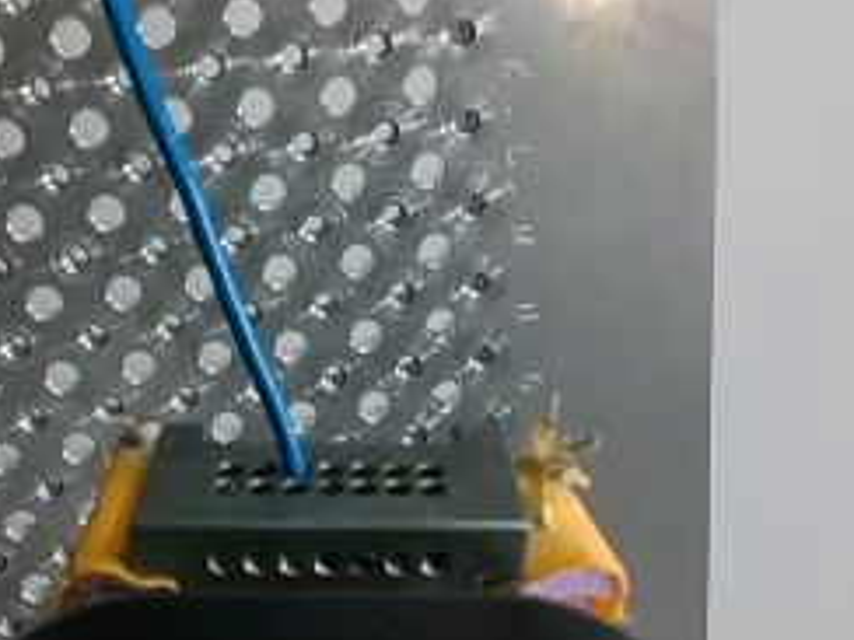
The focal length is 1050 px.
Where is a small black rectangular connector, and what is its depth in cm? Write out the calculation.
Position in the image: (404, 515)
Edges: (138, 507), (519, 507)
Apparent span = 519 - 138 = 381 px
True span ~ 4.1 cm
Depth = focal length * true span / apparent span = 1050 * 4.1 / 381 = 11.3 cm
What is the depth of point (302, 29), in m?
0.273
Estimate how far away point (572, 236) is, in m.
0.299
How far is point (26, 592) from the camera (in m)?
0.320
